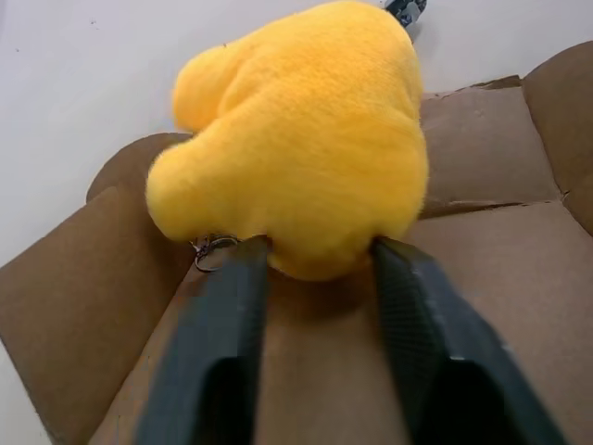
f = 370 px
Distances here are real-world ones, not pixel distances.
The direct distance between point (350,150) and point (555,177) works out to 87 mm.
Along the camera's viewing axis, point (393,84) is 96 mm out.
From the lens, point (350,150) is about 89 mm away.
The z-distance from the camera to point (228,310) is 63 mm.
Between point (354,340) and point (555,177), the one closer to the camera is point (354,340).
